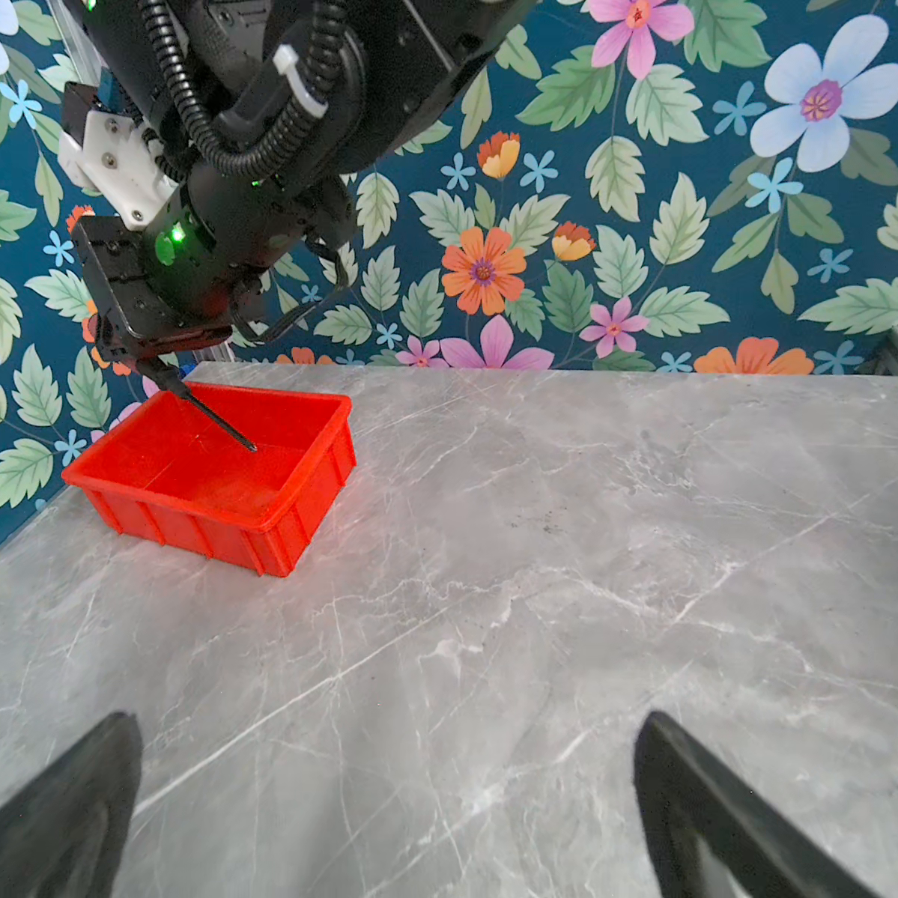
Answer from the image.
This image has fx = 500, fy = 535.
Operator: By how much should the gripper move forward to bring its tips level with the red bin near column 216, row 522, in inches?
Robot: 8.4 inches ahead.
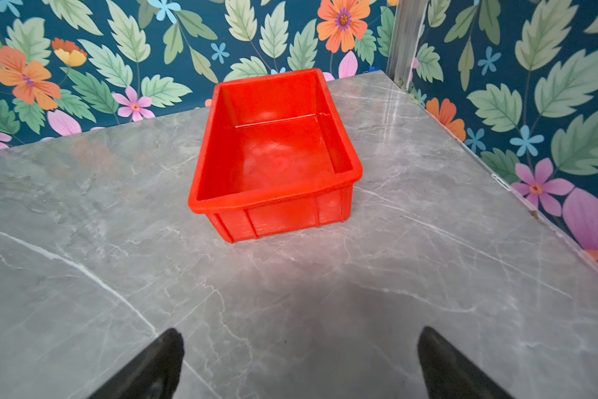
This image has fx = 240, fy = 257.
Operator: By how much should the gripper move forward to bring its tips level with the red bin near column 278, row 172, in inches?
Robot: 7.6 inches ahead.
